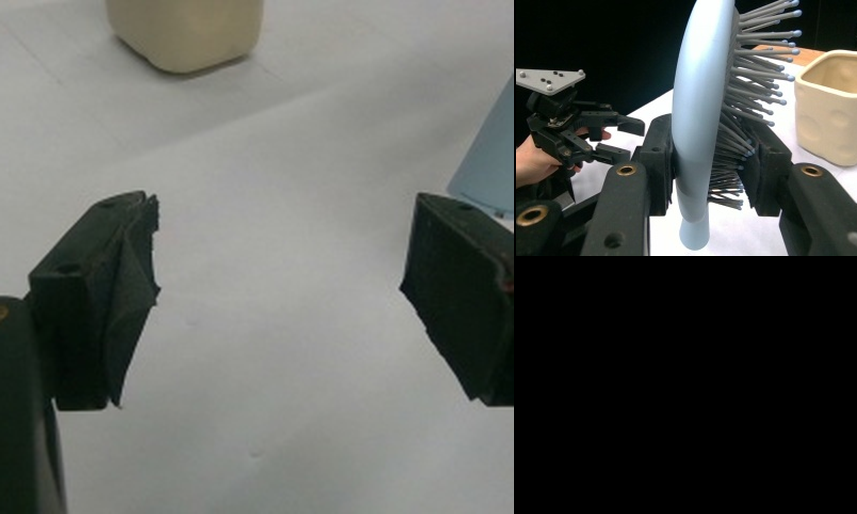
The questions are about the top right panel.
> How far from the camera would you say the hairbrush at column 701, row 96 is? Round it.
7 centimeters
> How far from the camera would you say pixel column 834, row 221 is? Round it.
5 centimeters
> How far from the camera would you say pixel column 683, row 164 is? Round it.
8 centimeters
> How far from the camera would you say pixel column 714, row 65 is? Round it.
7 centimeters
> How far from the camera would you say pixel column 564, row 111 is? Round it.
30 centimeters
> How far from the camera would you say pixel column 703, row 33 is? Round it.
7 centimeters
